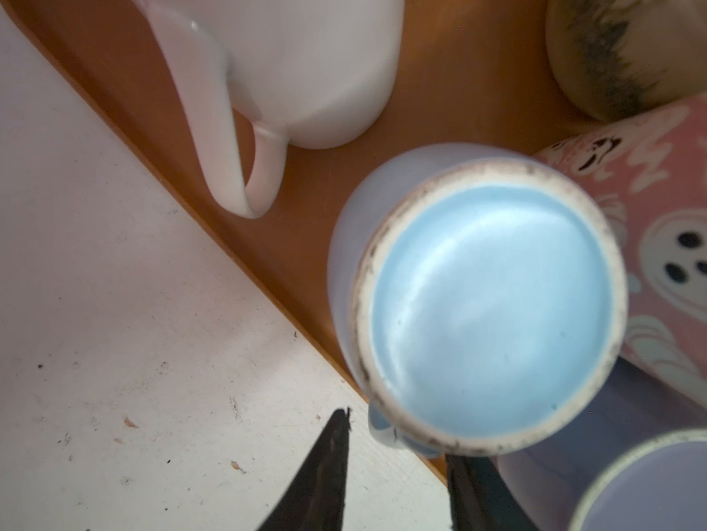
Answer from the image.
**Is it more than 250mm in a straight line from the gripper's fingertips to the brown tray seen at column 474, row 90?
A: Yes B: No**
B: No

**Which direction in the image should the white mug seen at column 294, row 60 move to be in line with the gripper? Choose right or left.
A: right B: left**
A: right

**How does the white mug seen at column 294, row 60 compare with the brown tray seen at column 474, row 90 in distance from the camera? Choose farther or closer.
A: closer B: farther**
A: closer

